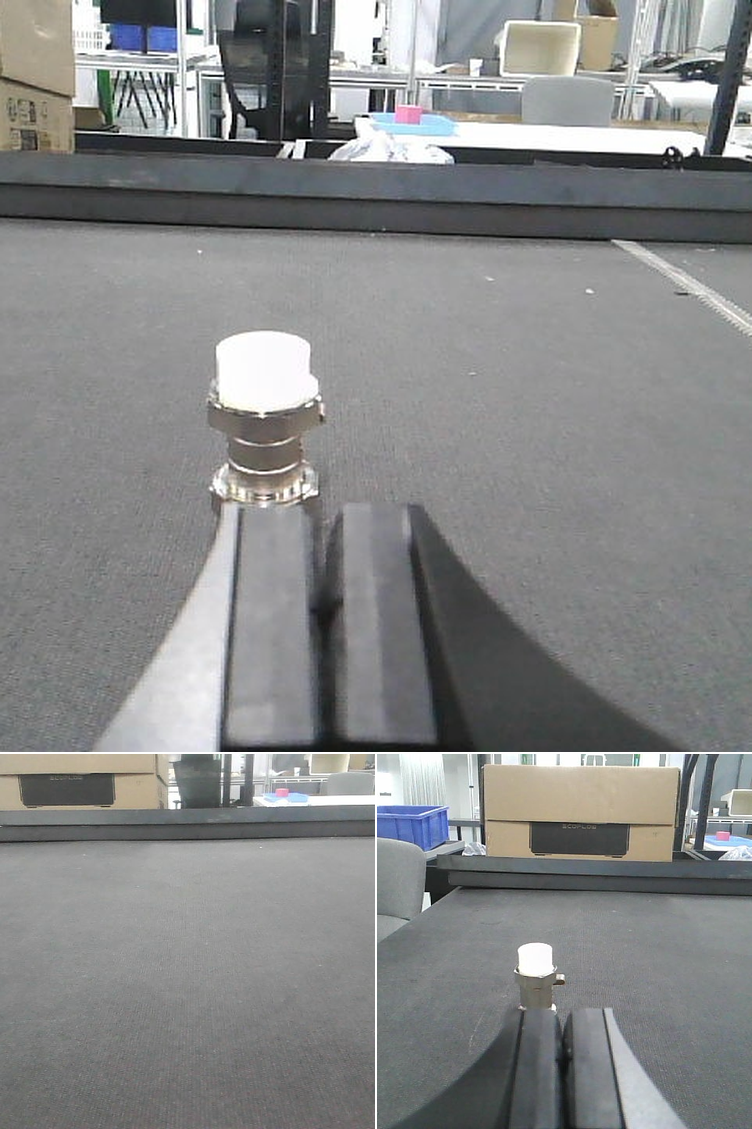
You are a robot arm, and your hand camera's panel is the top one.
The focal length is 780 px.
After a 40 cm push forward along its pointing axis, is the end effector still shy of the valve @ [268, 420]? no
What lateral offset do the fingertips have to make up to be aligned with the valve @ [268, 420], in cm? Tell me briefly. Compared with the fingertips, the valve @ [268, 420] sits off to the side by 2.0 cm left.
